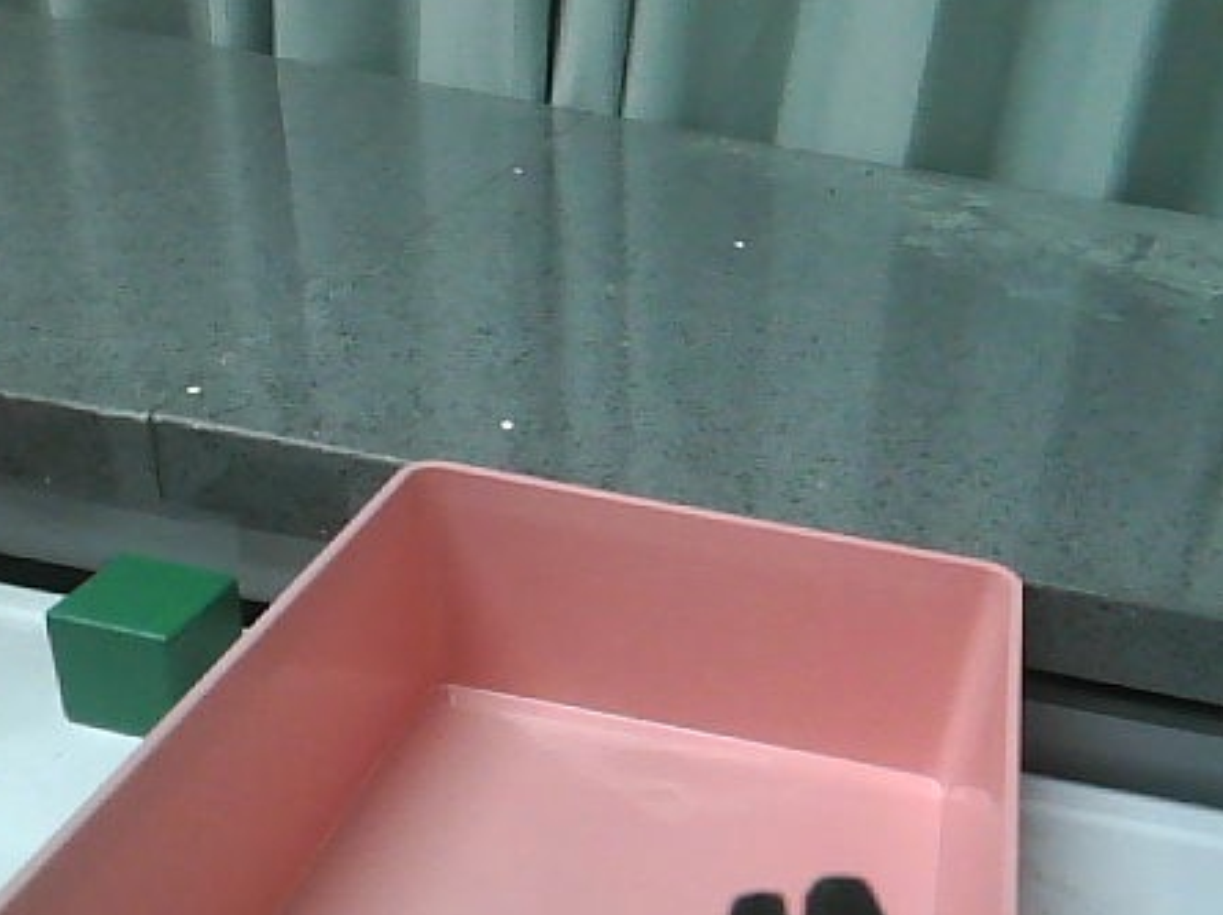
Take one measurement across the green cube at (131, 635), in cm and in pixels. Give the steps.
Actual span ≈ 7.0 cm
Edges: (63, 708), (193, 570)
Span in the image = √((193 − 63)² + (708 − 570)²) = 190 px
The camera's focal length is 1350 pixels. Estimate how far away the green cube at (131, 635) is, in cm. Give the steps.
Depth = focal length × actual span / span in the image = 1350 × 7.0 / 190 = 49.7 cm
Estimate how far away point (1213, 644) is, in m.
0.523
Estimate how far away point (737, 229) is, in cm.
86.3
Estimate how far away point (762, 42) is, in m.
1.072
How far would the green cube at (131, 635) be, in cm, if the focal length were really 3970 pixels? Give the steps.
Depth = focal length × actual span / span in the image = 3970 × 7.0 / 190 = 146.3 cm
